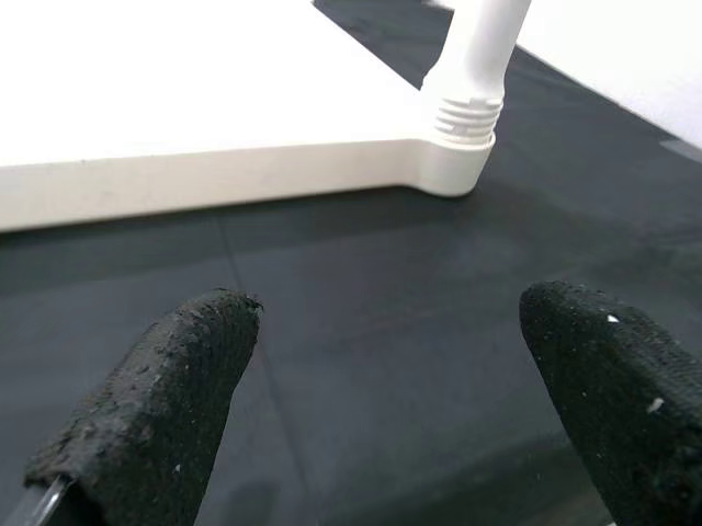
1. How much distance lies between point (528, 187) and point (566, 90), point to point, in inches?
Approximately 10.3 inches.
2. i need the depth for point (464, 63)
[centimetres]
Approximately 25.3 centimetres.
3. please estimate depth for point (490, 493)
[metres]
Approximately 0.168 metres.
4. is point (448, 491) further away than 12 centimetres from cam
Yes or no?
Yes.
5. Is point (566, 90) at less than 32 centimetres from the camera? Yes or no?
No.
